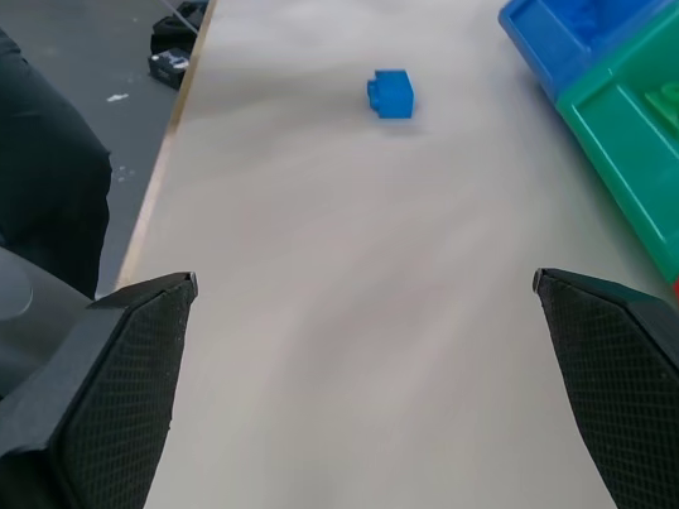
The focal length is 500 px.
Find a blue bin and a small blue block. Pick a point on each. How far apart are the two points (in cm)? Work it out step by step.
Blue bin: at (583, 4), depth ≈ 31.1 cm
Small blue block: at (390, 90), depth ≈ 27.4 cm
Offset in the image plane ≈ 14.2 cm
Depth offset = 31.1 − 27.4 = 3.7 cm
Straight-line distance = √(offset in the image plane² + depth offset²) = √(14.2² + 3.7²) = 14.7 cm
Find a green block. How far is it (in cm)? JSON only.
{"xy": [661, 115], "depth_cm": 19.7}
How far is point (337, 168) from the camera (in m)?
0.245
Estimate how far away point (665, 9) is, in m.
0.213
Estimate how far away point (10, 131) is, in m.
0.479
